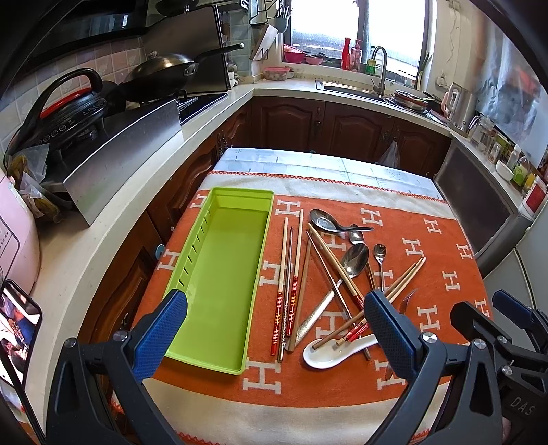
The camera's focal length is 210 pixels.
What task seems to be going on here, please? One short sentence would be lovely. It looks like the loose utensils are about to be sorted into the empty tray.
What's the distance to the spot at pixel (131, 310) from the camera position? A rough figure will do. 329 mm
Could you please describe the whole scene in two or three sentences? This is a kitchen with dark wooden cabinets and pale countertops running around a central table with a patterned orange and white cover. An empty lime-green tray sits on the table beside a scattered group of chopsticks and spoons. Blue-tipped gripper fingers reach in from the bottom corners, and there is a sink below a bright window at the back.
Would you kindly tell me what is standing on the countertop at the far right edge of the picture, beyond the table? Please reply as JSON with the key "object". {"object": "a group of jars and bottles"}
